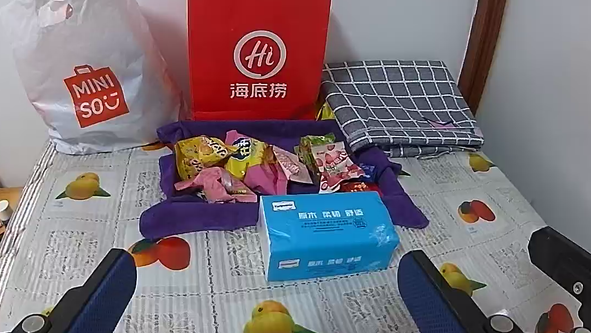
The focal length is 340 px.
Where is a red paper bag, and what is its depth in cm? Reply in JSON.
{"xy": [256, 34], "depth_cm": 50.1}
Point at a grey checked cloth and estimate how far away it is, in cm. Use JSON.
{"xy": [408, 108], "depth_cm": 63.8}
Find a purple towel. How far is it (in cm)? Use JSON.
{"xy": [183, 212], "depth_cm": 40.6}
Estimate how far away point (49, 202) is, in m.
0.426
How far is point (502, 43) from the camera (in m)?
0.653
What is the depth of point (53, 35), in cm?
38.1
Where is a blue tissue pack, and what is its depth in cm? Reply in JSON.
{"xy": [310, 234], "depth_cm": 35.7}
